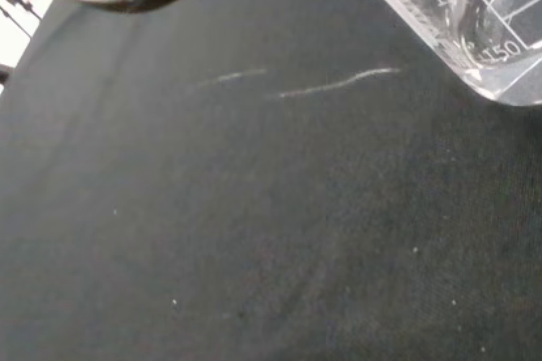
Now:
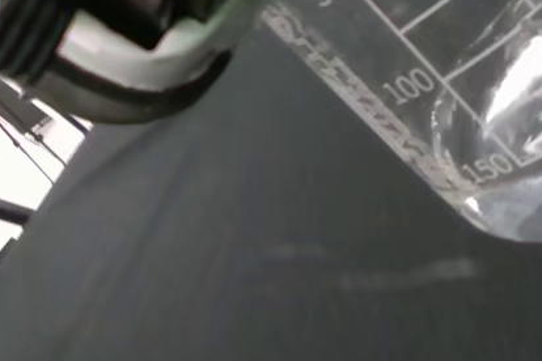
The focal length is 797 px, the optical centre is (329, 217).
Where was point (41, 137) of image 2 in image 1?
[30, 6]
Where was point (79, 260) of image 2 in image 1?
[54, 108]
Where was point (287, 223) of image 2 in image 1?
[235, 48]
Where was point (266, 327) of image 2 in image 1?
[214, 143]
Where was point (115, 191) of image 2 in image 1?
[85, 39]
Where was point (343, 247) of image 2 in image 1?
[282, 63]
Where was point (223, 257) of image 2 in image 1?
[179, 87]
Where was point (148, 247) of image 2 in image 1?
[114, 87]
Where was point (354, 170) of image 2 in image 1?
out of view
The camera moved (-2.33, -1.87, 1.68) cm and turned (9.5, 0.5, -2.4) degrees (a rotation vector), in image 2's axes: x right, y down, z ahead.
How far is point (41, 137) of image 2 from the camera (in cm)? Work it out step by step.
In image 1: (30, 6)
Lens distortion: small
Without the rotation = (30, 6) rotated by (-9.5, -0.5, 2.4) degrees = (37, 130)
Shift in y = 130 − 137 = -7 px, too small to triangulate
Depth by eye ≈ 405.3 cm
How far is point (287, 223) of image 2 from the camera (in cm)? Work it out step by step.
In image 1: (235, 48)
Lens distortion: small
Without the rotation = (235, 48) rotated by (-9.5, -0.5, 2.4) degrees = (234, 179)
Shift in x = 234 − 287 = -53 px
Pixels from centre = 234 − 329 = -95 px
Depth = (focal length × move right − pixels from centre × move ahead) ÷ shift = (797 × (-2.33) − (-95) × 1.68) ÷ (-53) = (-1857.01 − (-159.6)) ÷ (-53) = -1697.41 ÷ (-53) = 32.0 cm
